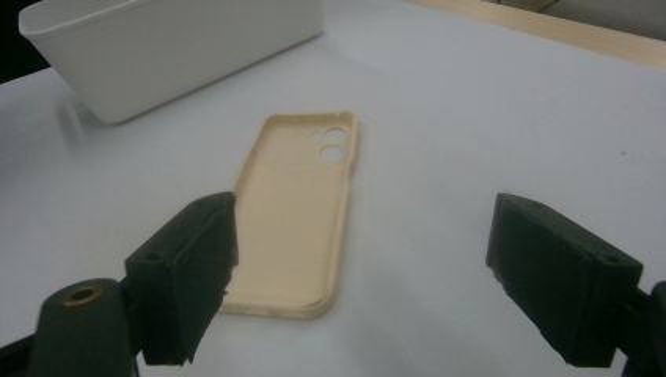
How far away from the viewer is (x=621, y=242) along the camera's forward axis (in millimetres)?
182

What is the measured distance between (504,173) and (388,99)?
119mm

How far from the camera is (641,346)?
6.0 centimetres

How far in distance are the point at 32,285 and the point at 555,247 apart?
0.927 feet

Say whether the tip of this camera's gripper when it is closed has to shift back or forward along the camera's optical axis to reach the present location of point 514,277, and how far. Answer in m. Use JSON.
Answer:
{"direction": "back", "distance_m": 0.027}

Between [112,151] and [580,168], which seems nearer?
[580,168]

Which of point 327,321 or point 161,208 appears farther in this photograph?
point 161,208

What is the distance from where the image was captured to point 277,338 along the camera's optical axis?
173 mm

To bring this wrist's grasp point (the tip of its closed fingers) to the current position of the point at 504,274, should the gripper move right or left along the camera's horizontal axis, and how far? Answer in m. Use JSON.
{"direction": "right", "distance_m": 0.037}

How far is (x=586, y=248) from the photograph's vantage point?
0.220ft

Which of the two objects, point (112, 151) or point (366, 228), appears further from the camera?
point (112, 151)

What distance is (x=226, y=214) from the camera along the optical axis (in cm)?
8.9

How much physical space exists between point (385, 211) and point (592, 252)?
152mm

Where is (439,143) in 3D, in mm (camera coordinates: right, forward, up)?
(79, 253, 33)

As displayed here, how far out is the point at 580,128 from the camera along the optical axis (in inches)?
9.61

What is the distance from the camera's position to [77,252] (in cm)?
22.9

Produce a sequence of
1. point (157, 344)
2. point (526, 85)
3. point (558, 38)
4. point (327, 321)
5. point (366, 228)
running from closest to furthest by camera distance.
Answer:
point (157, 344)
point (327, 321)
point (366, 228)
point (526, 85)
point (558, 38)

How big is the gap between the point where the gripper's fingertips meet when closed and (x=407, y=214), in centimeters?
10.9

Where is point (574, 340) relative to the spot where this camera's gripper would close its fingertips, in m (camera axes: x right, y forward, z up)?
(0.040, -0.044, -0.024)

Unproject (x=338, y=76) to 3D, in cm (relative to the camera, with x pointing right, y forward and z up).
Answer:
(0.6, 33.5, 11.0)

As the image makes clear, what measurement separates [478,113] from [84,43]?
321mm

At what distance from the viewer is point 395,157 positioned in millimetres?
249

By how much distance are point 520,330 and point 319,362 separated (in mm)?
96

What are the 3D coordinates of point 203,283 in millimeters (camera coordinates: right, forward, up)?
(-29, 76, -21)

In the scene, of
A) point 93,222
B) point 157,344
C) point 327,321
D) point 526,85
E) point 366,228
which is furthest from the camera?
point 526,85

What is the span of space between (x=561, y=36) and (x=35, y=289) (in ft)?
1.717

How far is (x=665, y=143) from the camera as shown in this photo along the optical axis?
224 millimetres
